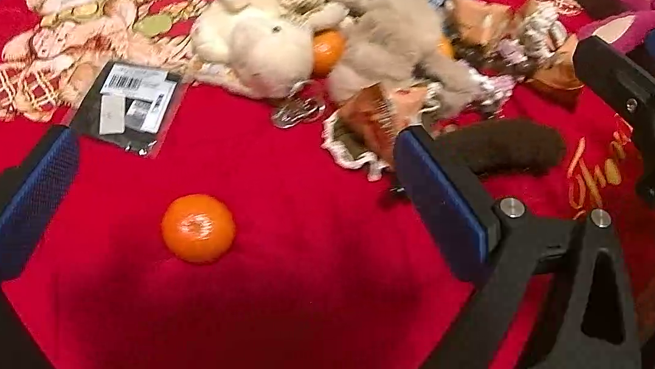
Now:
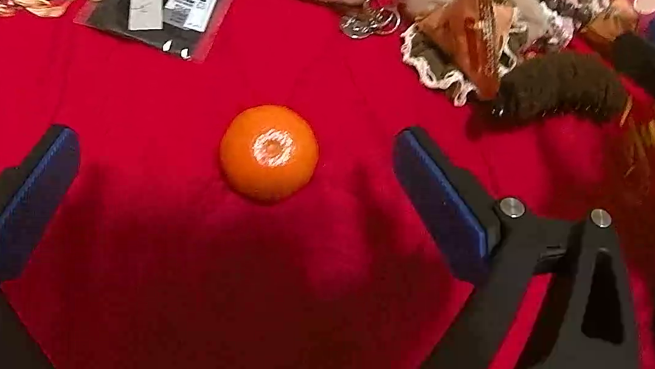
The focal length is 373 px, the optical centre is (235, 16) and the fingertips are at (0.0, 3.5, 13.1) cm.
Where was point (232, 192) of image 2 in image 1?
[171, 256]
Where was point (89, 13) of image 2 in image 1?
[70, 120]
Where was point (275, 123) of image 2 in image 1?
[199, 209]
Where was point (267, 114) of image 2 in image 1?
[193, 201]
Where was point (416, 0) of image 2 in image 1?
[336, 90]
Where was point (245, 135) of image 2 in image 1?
[176, 217]
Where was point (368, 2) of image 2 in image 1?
[292, 96]
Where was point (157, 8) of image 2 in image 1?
[120, 114]
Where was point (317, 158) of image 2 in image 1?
[234, 233]
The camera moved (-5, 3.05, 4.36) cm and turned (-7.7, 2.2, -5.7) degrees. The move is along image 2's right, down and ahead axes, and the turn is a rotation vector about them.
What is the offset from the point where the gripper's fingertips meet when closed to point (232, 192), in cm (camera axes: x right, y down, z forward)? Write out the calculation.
In image 1: (171, 256)
Lens distortion: too large to triangulate
Depth ≈ 13.8 cm
Right of the camera ≈ -0.2 cm
Down from the camera ≈ 7.0 cm
Offset = (right, down, depth) - fingertips = (-0.2, 7.0, 13.8) - (0.0, 3.5, 13.1) = (-0.2, 3.5, 0.7) cm
Between the fingers? no
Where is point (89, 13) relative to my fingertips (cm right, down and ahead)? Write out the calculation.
In image 1: (70, 120)
Lens distortion: too large to triangulate
Depth ≈ 20.1 cm
Right of the camera ≈ -8.3 cm
Down from the camera ≈ -0.2 cm
Offset = (right, down, depth) - fingertips = (-8.3, -0.2, 20.1) - (0.0, 3.5, 13.1) = (-8.3, -3.7, 7.0) cm
Between the fingers? no
